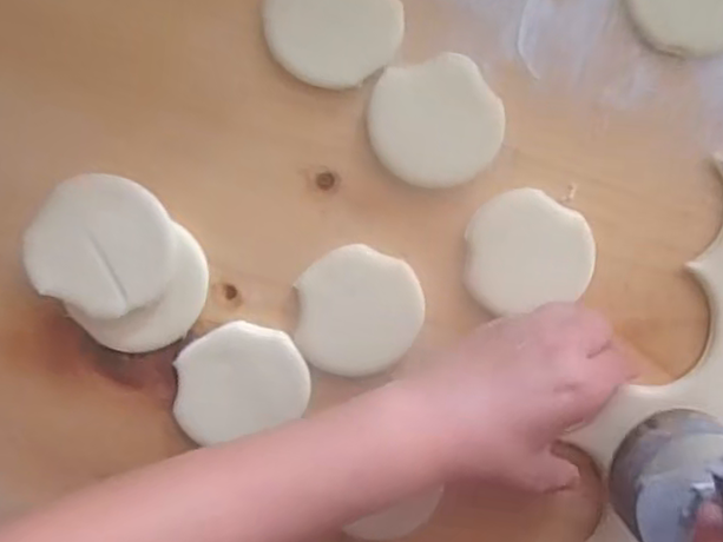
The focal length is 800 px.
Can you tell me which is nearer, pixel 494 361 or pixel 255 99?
pixel 494 361

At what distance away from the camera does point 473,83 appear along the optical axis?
428 mm

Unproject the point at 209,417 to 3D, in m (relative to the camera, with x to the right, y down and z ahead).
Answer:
(-0.080, 0.078, 0.437)

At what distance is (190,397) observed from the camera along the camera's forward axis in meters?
0.440

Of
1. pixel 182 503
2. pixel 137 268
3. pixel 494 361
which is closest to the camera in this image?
pixel 182 503

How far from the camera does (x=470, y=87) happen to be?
428 millimetres

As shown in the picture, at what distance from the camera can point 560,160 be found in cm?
44.2

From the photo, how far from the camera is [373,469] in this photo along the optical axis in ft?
1.171

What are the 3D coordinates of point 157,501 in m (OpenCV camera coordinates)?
(-0.079, 0.091, 0.326)

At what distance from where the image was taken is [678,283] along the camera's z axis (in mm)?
445

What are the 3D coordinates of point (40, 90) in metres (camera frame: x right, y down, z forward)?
(-0.166, -0.094, 0.440)

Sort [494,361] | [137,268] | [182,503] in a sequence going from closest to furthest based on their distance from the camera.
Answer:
[182,503], [494,361], [137,268]

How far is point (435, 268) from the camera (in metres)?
0.441

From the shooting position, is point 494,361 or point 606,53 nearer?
point 494,361

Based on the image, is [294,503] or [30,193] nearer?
[294,503]

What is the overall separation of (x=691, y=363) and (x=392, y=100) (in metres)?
0.228

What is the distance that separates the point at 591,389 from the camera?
379 mm

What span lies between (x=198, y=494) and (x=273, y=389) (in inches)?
4.11

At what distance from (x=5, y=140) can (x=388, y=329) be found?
8.79 inches

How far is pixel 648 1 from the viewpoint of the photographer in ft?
1.410

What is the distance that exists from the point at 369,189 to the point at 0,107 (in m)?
0.194

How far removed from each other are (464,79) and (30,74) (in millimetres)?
226

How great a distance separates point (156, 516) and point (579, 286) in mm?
249
